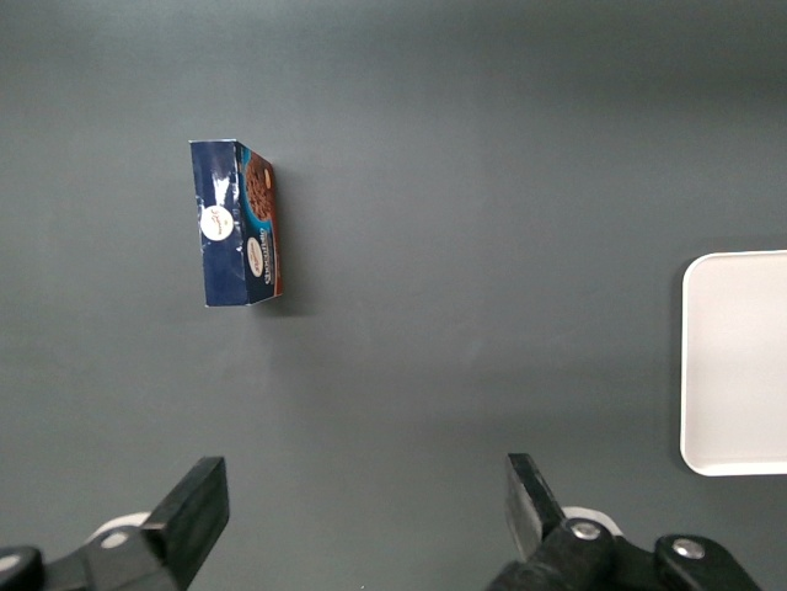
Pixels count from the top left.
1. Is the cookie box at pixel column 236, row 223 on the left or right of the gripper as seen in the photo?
It's left for the cookie box at pixel column 236, row 223.
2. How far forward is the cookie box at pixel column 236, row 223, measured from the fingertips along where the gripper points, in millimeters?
The cookie box at pixel column 236, row 223: 292 mm.
